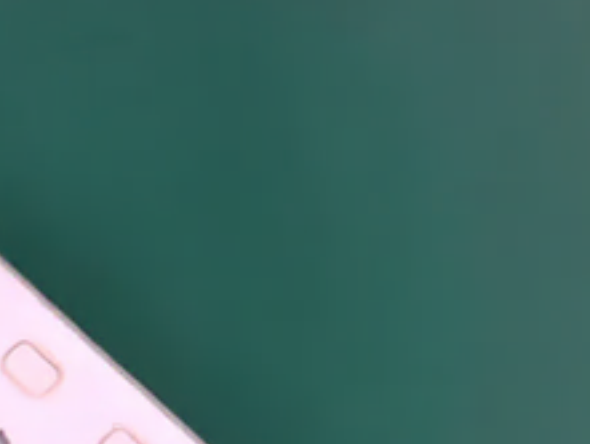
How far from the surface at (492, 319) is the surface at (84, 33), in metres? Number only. 0.171
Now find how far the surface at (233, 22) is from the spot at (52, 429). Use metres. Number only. 0.151
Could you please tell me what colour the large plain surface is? Dark green, slightly teal
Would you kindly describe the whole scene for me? Most of the view is a plain, smooth, dark green surface that looks slightly greyer towards the right. In the bottom-left corner, part of a pale pinkish-white object with a straight diagonal edge is visible, with rounded, outlined shapes on it.
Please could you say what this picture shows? It shows a mostly empty dark green surface with part of a pale, straight-edged object marked with rounded shapes in the lower-left corner.
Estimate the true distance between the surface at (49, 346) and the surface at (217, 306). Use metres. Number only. 0.063
